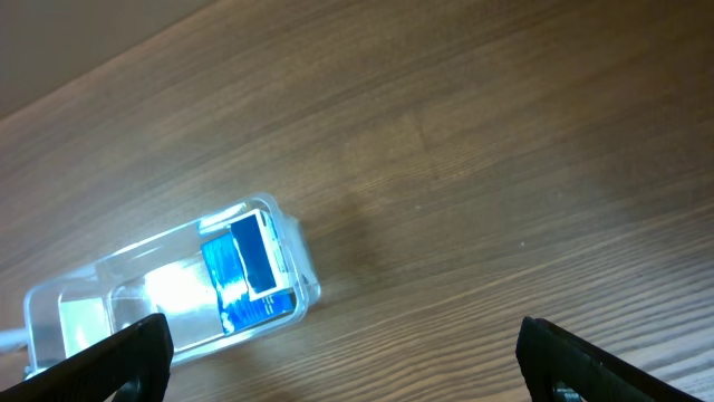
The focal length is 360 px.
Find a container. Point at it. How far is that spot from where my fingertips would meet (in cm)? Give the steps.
Where the fingertips would meet: pixel (352, 332), depth: about 9.5 cm
Container: pixel (219, 273), depth: about 41.9 cm
Forward = object depth - fingertip depth = 41.9 - 9.5 = 32.4 cm
Right of the fingertips: about -15.6 cm
Down from the fingertips: about 5.0 cm
Distance = sqrt(forward^2 + right^2 + down^2) = sqrt(32.4^2 + (-15.6)^2 + 5.0^2) = 36.3 cm
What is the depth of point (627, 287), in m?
0.37
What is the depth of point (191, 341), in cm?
45.6
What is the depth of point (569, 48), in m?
0.42
